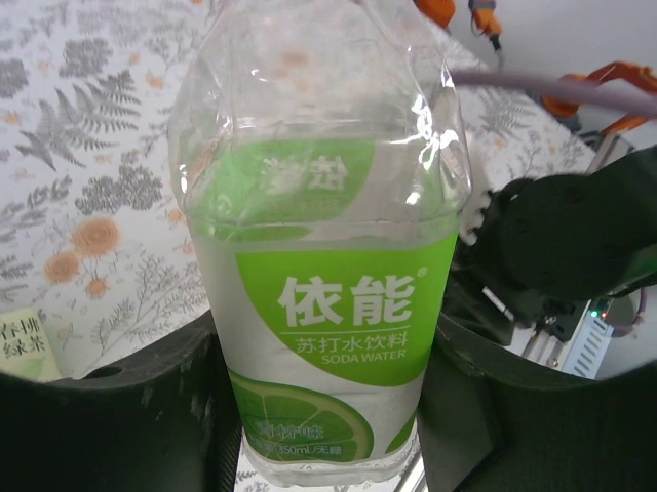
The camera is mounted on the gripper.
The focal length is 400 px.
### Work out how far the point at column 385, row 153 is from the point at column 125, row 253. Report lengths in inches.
15.4

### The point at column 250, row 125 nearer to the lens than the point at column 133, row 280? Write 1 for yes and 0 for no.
1

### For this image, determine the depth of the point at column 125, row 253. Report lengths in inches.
15.7

